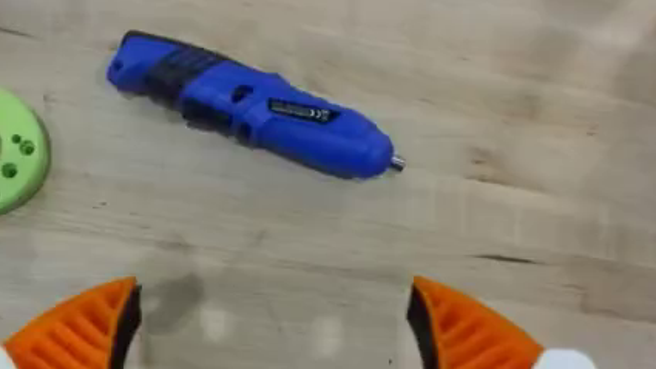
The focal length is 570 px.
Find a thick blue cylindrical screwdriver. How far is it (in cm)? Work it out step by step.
Pixel: (253, 105)
Endpoints: (113, 55), (403, 161)
Span in pixels = sqrt((403 - 113)^2 + (161 - 55)^2) = 309 px
Actual span: about 22.0 cm
Depth = focal length * actual span / span in pixels = 570 * 22.0 / 309 = 40.6 cm
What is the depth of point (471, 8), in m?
0.450
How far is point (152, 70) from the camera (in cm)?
37.0
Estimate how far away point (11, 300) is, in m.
0.382
